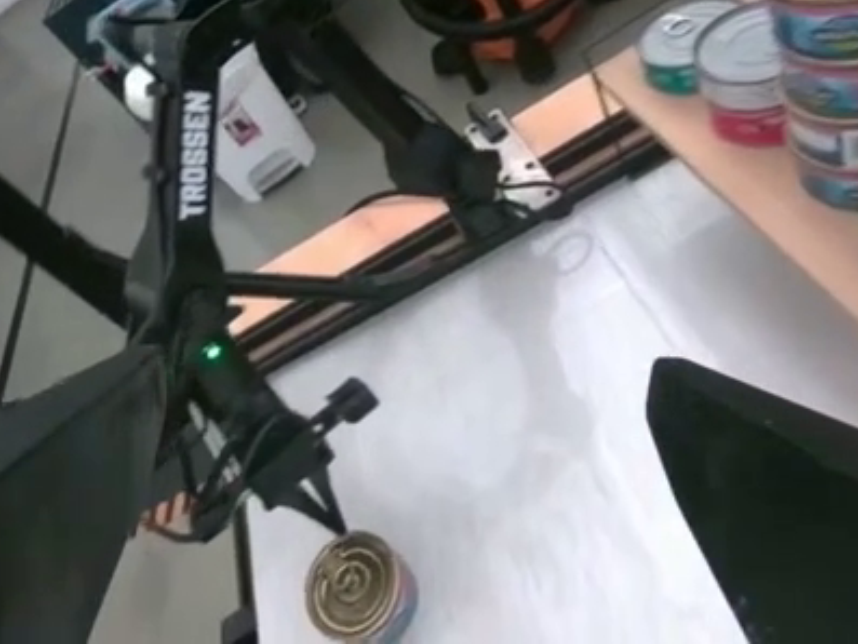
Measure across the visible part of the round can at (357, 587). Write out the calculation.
Actual span ~ 9.2 cm
Endpoints: (305, 587), (416, 587)
Apparent span = 416 - 305 = 111 px
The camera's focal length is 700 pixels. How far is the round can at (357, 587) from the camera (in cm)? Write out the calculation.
Depth = focal length * actual span / apparent span = 700 * 9.2 / 111 = 58.0 cm
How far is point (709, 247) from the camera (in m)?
0.641
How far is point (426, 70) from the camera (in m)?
2.626
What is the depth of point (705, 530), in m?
0.092
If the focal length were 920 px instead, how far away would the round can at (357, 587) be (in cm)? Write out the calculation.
Depth = focal length * actual span / apparent span = 920 * 9.2 / 111 = 76.3 cm
